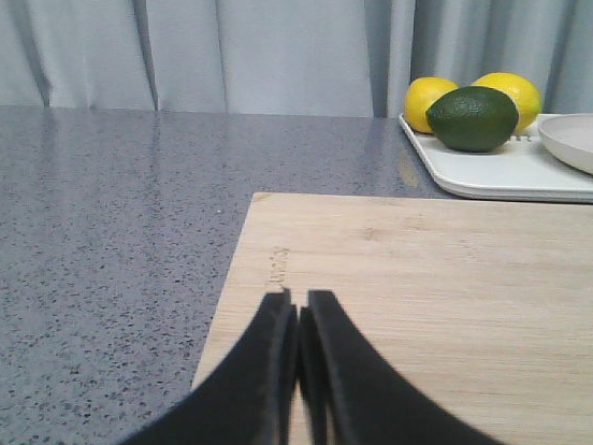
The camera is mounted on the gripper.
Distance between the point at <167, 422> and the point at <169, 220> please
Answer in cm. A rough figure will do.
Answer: 31 cm
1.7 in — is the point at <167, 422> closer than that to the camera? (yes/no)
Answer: no
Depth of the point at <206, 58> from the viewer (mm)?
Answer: 647 mm
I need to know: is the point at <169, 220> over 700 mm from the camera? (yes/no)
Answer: no
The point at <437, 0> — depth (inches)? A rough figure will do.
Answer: 25 in
